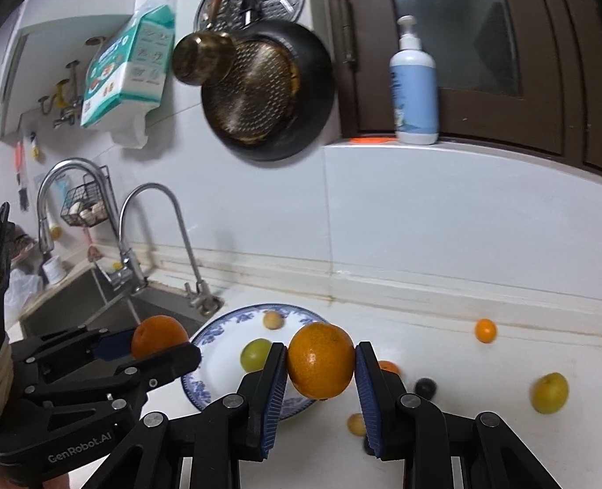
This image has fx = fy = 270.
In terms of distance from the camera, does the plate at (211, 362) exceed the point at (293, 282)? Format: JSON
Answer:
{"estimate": false}
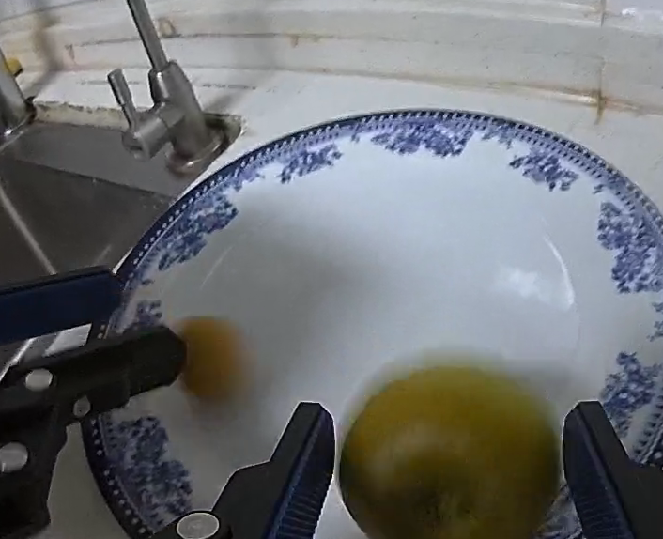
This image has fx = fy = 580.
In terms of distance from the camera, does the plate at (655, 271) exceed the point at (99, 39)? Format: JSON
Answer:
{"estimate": false}
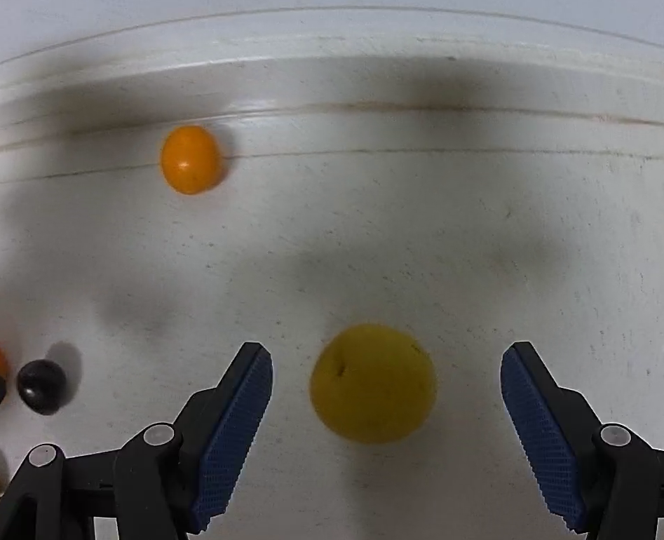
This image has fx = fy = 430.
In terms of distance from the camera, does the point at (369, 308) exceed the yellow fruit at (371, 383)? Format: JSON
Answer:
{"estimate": true}
